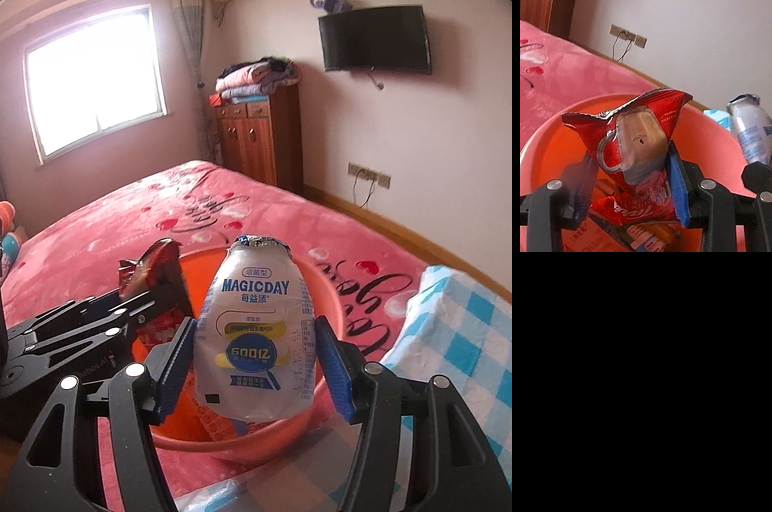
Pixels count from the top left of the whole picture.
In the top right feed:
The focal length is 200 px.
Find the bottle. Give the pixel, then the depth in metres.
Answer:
(753, 134), 0.118 metres

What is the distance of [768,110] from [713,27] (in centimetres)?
77.7

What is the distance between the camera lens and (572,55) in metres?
0.68

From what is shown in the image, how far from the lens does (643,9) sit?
138.8 cm

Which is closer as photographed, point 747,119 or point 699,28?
point 747,119

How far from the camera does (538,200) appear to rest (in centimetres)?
6.7

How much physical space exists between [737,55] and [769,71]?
0.28 meters

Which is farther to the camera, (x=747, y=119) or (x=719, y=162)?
(x=719, y=162)

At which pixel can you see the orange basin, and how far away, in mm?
[536, 154], 138 mm

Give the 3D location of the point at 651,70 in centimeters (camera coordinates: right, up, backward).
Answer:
(4.8, 46.2, -164.9)

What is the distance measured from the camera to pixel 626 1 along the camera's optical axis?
1.40 metres

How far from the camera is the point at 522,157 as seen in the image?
5.05 inches

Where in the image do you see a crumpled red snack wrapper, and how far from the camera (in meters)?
(631, 144), 0.104 meters

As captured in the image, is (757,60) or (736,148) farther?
(757,60)

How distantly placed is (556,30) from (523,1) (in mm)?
506

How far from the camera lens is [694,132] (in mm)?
244

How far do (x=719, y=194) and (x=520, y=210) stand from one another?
0.264ft

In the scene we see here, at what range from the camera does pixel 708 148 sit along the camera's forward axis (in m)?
0.24

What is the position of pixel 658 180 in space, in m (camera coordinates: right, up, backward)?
(0.007, -0.031, -0.113)

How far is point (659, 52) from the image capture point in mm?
1530
